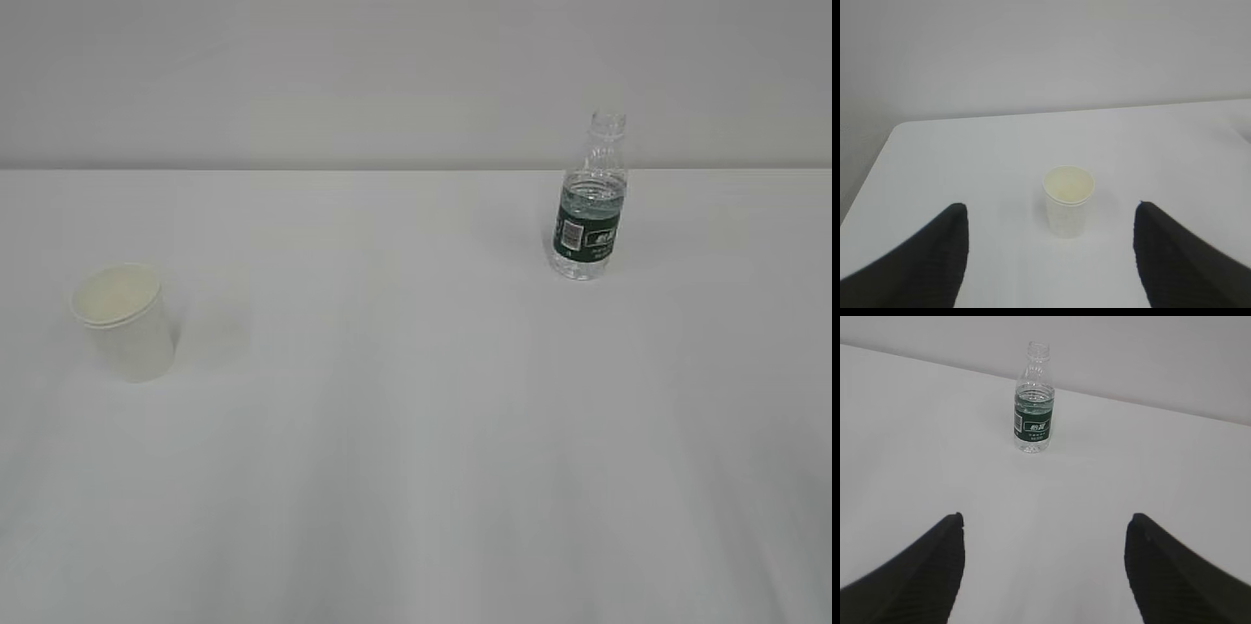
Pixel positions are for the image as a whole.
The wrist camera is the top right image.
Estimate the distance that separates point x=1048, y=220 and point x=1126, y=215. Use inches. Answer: 4.9 inches
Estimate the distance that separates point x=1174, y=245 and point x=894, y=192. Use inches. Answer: 21.4 inches
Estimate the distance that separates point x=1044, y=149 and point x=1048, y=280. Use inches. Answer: 11.0 inches
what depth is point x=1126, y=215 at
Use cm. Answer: 49.7 centimeters
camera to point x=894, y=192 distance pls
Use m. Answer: 0.541 meters
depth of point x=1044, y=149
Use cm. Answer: 63.6 centimeters
